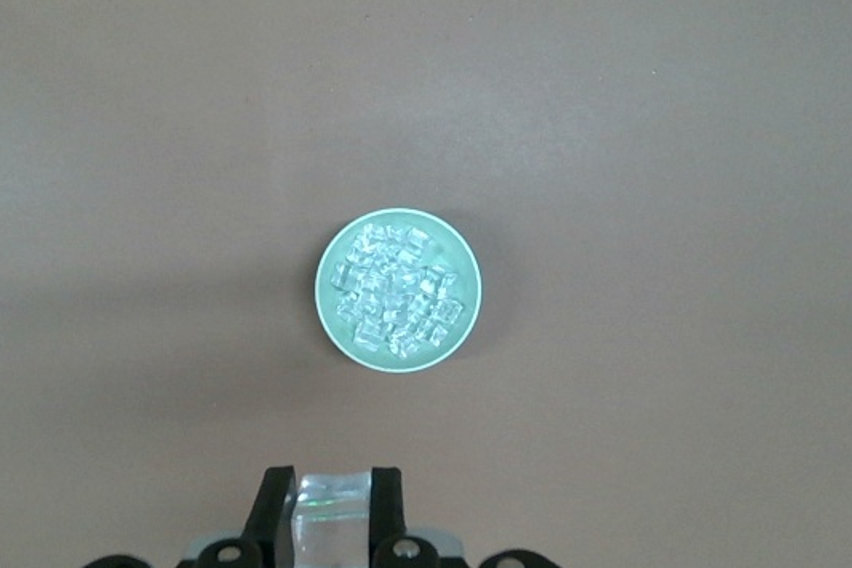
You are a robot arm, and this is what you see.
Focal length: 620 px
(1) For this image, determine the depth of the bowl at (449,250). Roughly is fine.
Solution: 53 cm
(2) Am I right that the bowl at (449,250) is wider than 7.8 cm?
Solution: yes
